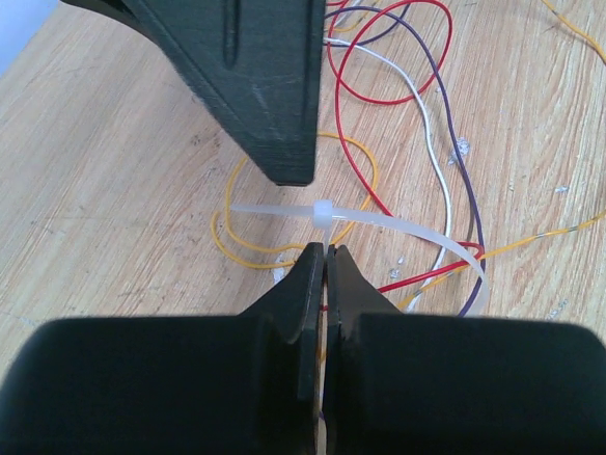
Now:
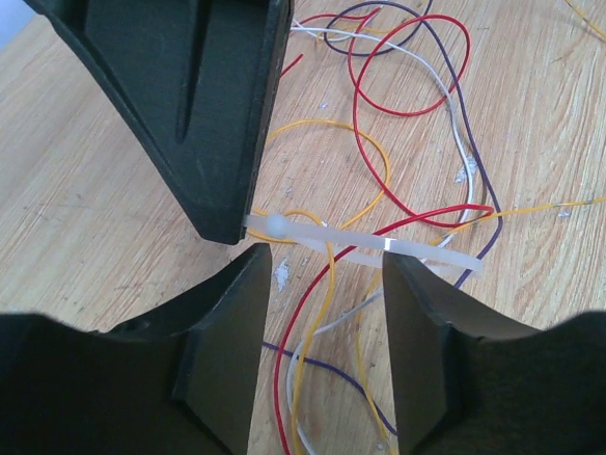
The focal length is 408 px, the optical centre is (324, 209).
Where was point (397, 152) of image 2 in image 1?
[388, 138]
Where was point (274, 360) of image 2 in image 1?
hidden
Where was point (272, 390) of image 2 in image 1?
hidden
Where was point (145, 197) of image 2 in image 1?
[144, 204]
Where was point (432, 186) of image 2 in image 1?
[424, 171]
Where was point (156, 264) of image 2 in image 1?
[156, 269]
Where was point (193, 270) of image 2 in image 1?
[192, 272]
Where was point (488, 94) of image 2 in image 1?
[478, 71]
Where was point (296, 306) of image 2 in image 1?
hidden
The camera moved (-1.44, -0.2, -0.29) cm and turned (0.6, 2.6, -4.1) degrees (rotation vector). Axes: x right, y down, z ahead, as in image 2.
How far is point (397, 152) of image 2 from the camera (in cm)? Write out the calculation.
Match in image 1: (388, 138)
Lens distortion: small
With the camera's turn undone = (388, 138) rotated by (-0.6, -2.6, 4.1) degrees = (374, 147)
Disparity in x = 374 − 397 = -23 px
Pixels from centre = 374 − 324 = 50 px
Depth = (focal length × move right − pixels from centre × move ahead) ÷ disparity = (408 × (-1.44) − 50 × (-0.29)) ÷ (-23) = (-587.52 − (-14.5)) ÷ (-23) = -573.02 ÷ (-23) = 24.9 cm
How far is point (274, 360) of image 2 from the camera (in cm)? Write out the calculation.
Match in image 1: hidden, so can't triangulate
Depth by eye ≈ 19.9 cm
